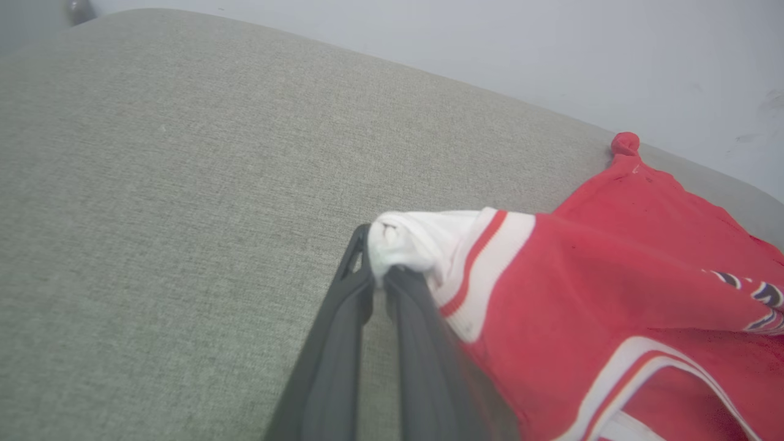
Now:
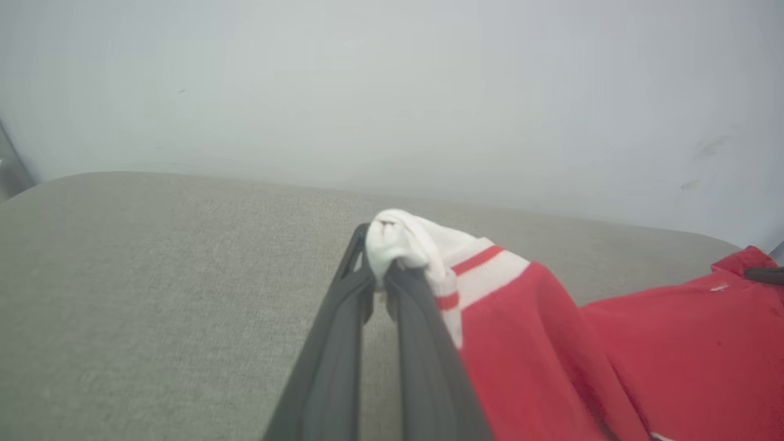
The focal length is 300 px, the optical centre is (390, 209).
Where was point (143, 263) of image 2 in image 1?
[230, 68]
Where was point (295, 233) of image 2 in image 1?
[360, 76]
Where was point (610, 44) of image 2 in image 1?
out of view
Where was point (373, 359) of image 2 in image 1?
[427, 166]
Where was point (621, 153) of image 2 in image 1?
[687, 84]
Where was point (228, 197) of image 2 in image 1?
[297, 42]
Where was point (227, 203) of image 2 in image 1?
[297, 45]
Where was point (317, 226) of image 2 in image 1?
[379, 76]
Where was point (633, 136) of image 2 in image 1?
[704, 67]
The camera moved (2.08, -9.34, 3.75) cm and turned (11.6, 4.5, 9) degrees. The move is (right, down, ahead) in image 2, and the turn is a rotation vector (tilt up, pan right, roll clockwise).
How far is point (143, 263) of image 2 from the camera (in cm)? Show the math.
Match in image 1: (230, 68)
Lens distortion: small
With the camera's turn undone = (230, 68) rotated by (-11.6, -4.5, -9) degrees = (194, 159)
Shift in y = 159 − 263 = -104 px
Pixels from centre = 159 − 209 = -50 px
Depth = (focal length × move down − pixels from centre × move ahead) ÷ shift = (300 × (-9.34) − (-50) × 3.75) ÷ (-104) = (-2802 − (-187.5)) ÷ (-104) = -2614.5 ÷ (-104) = 25.1 cm
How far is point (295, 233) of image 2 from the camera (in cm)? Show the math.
Match in image 1: (360, 76)
Lens distortion: small
With the camera's turn undone = (360, 76) rotated by (-11.6, -4.5, -9) degrees = (324, 150)
Shift in y = 150 − 233 = -83 px
Pixels from centre = 150 − 209 = -59 px
Depth = (focal length × move down − pixels from centre × move ahead) ÷ shift = (300 × (-9.34) − (-59) × 3.75) ÷ (-83) = (-2802 − (-221.25)) ÷ (-83) = -2580.75 ÷ (-83) = 31.1 cm
